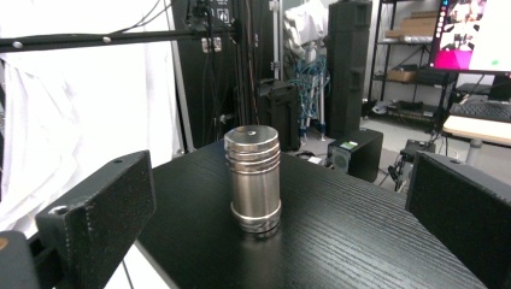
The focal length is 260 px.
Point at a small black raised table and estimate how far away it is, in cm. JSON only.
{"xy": [338, 240], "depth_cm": 20.1}
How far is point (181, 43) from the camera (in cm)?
177.6
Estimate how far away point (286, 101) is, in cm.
205.5
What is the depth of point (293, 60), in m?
2.572
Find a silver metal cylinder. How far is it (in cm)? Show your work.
Location: (252, 178)
Endpoints: (251, 125), (254, 232)
Size in pixels = sqrt((254 - 251)^2 + (232 - 125)^2) = 107 px
Actual size ≈ 8.6 cm
Distance from the camera = focal length * actual size / size in pixels = 260 * 8.6 / 107 = 20.9 cm
